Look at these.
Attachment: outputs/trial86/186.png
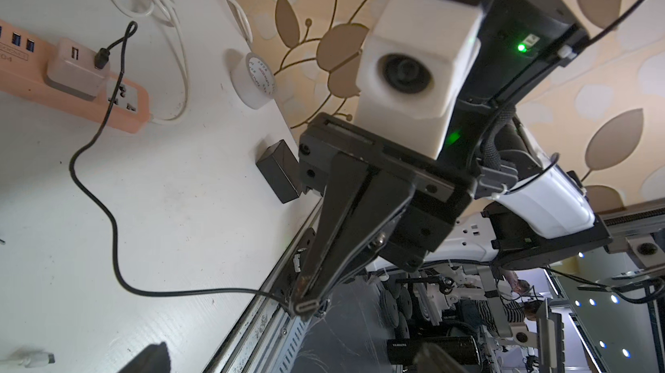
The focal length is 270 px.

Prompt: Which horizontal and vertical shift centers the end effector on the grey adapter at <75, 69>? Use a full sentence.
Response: In the plane normal to the approach direction, the tool must move to align with the grey adapter at <75, 69> by 0.195 meters to the left and 0.081 meters up.

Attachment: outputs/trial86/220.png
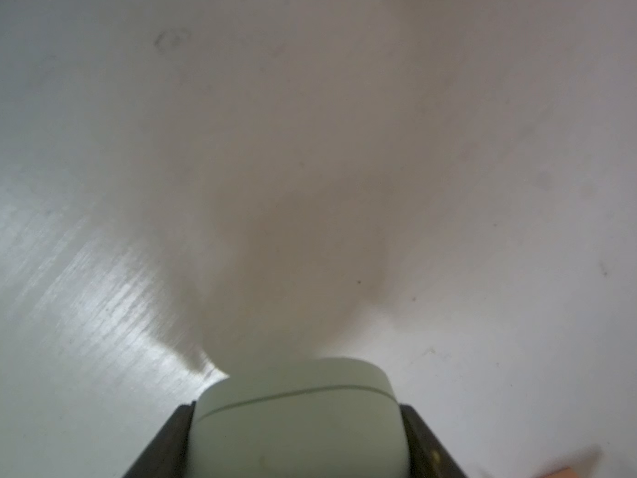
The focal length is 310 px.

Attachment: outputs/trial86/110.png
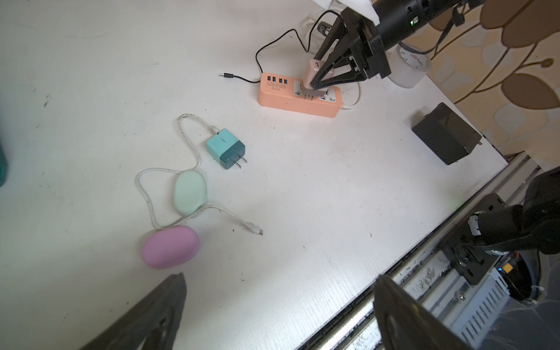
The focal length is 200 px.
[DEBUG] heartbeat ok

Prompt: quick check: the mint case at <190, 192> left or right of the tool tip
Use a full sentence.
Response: Relative to my fingers, the mint case at <190, 192> is on my left.

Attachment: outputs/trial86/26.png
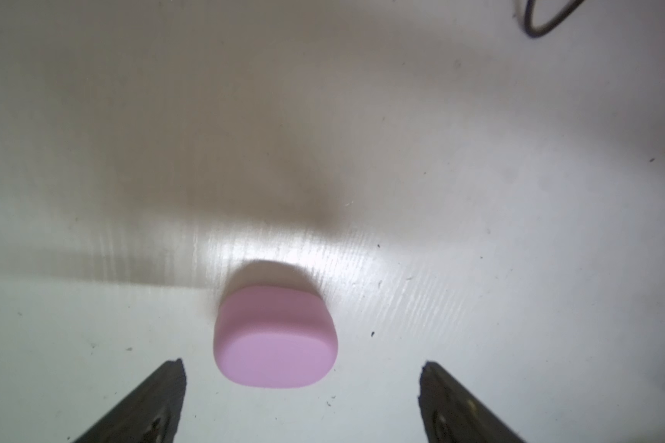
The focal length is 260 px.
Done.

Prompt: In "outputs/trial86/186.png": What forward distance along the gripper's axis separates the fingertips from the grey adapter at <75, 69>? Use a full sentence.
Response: The grey adapter at <75, 69> lies ahead of the gripper tips, along the gripper axis, by 0.207 meters.

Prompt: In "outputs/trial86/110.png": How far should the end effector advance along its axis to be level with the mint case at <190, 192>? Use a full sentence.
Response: Only counting the approach direction, the mint case at <190, 192> is forward of the fingertip plane by 0.157 meters.

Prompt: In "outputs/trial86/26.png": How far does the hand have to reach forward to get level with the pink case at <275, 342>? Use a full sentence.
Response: The forward distance from the fingertips along the gripper's axis to the pink case at <275, 342> is 0.014 meters.

